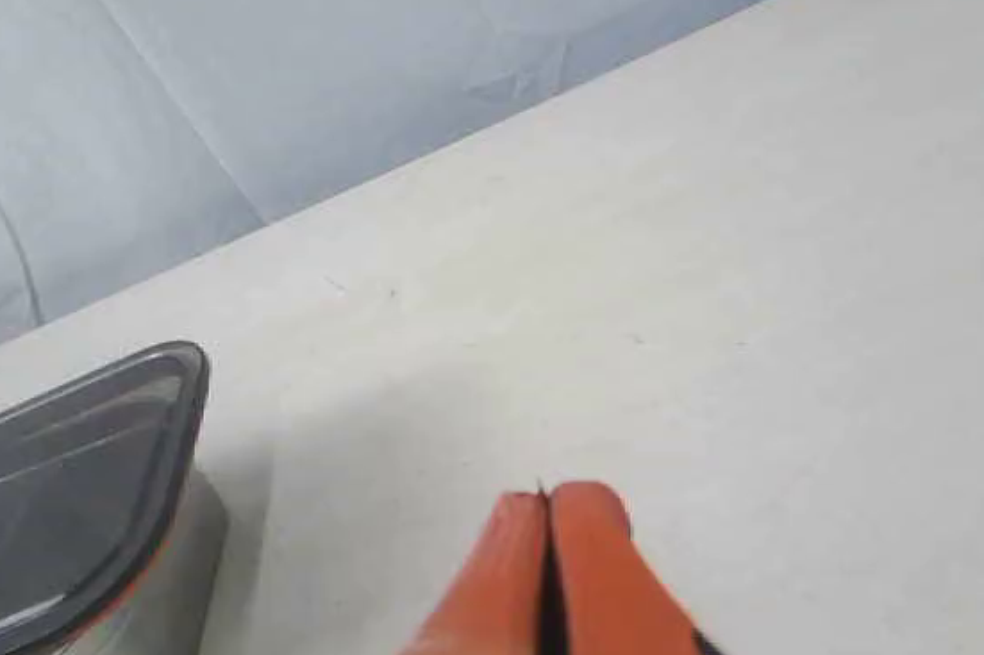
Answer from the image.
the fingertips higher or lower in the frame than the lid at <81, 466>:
Lower
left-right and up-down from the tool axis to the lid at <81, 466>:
Left 0.182 m; down 0.105 m
